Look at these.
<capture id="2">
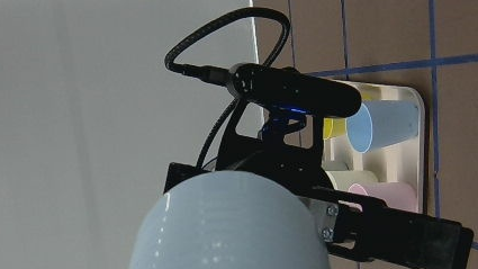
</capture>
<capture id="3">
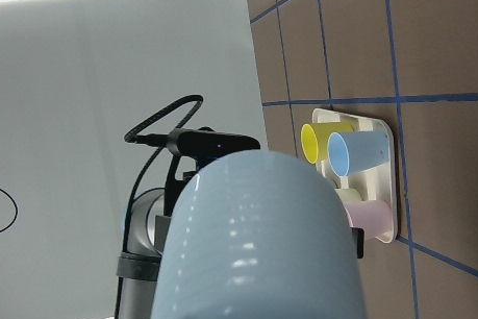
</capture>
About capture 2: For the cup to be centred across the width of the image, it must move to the left.
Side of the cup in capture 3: right.
